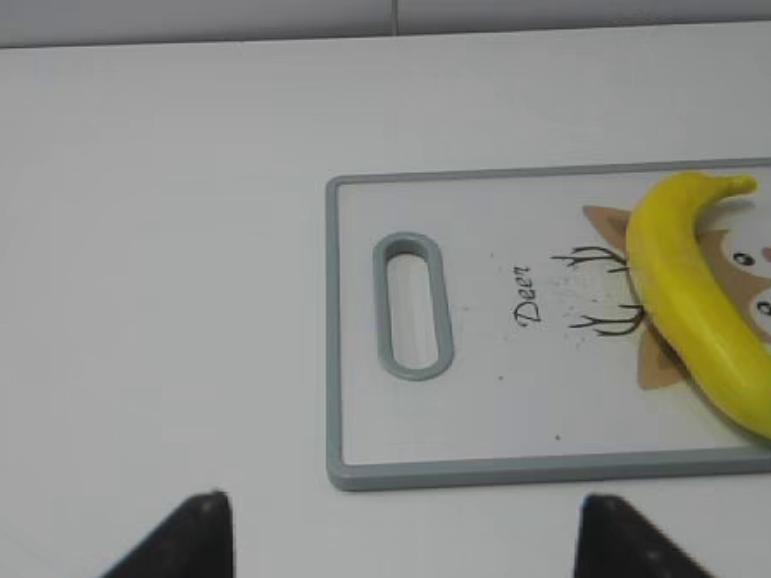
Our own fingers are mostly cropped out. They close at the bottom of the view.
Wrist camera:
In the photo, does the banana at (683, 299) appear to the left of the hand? no
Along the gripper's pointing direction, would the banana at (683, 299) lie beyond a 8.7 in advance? yes
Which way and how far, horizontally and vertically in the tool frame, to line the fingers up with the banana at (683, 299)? right 5.7 in, down 2.4 in
